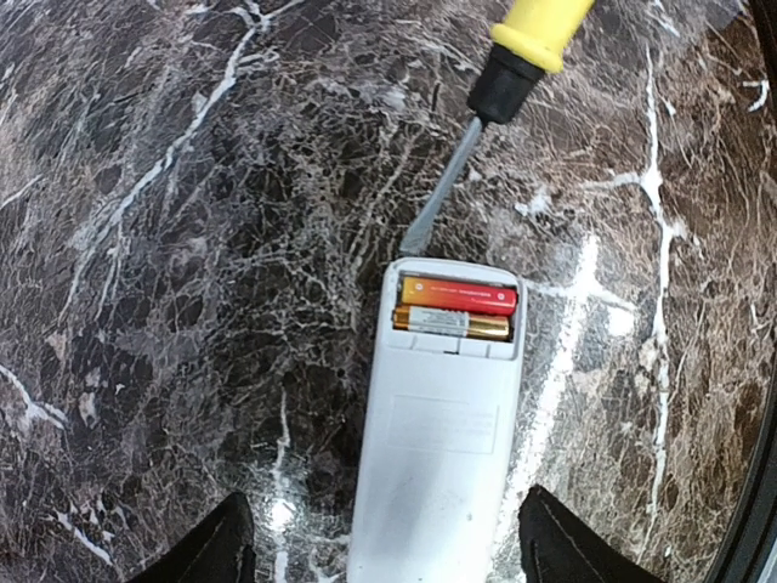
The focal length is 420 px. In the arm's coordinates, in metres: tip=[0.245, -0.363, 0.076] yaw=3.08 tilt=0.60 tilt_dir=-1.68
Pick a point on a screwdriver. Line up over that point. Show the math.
Screwdriver: at (538, 29)
Going straight down, the gripper lands at: (384, 470)
Error right in the image ≈ 0.036 m
Error up in the image ≈ 0.108 m
Image right, in the arm's axes = (cos(yaw), sin(yaw)) = (cos(3.08), sin(3.08)) = (-0.998, 0.062)
Image up, in the arm's axes = (-sin(yaw), cos(yaw)) = (-0.062, -0.998)
Move = error right · image right + error up · image up = 0.036 · (-0.998, 0.062) + 0.108 · (-0.062, -0.998) = (-0.043, -0.106) m
Goal = tip + move = (0.245, -0.363) + (-0.043, -0.106) = (0.202, -0.469) m
Length of the move = √((-0.043)² + (-0.106)²) = 0.114 m
Lined up to begin with (within 0.02 m)? 0.114 ≥ 0.02, so no
